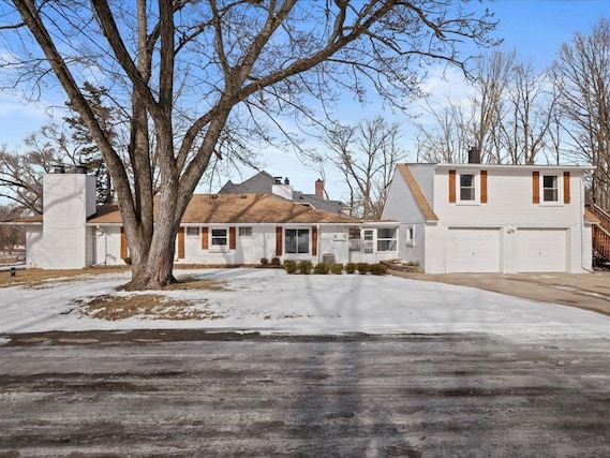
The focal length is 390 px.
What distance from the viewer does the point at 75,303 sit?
916 cm

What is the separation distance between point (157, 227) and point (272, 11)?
20.4ft

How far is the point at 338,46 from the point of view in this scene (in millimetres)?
9575

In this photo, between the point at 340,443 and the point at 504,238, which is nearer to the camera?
the point at 340,443

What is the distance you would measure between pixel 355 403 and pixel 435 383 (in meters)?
1.10

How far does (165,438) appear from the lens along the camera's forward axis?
3.14 metres

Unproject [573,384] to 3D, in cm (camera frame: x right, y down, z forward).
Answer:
(292, 169, 427)

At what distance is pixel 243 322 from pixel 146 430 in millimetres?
4078

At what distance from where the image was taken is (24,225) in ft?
68.7

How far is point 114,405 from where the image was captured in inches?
147

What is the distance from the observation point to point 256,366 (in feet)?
16.0

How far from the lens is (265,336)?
6350 mm

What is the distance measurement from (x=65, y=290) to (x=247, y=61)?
8087 mm

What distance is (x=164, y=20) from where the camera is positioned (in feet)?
32.6

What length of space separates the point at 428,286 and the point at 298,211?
10941 mm

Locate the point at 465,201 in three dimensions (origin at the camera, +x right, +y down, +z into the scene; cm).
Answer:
(760, -132, 1856)

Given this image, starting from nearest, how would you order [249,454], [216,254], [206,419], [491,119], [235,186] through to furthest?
[249,454], [206,419], [216,254], [491,119], [235,186]

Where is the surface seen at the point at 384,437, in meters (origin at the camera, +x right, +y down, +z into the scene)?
(0.63, 1.66, 3.14)

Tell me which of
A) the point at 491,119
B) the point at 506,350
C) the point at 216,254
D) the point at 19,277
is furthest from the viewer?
the point at 491,119

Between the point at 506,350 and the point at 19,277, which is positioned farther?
the point at 19,277

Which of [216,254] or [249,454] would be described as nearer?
[249,454]

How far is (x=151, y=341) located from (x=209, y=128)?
247 inches

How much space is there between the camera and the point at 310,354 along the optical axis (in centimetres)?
536
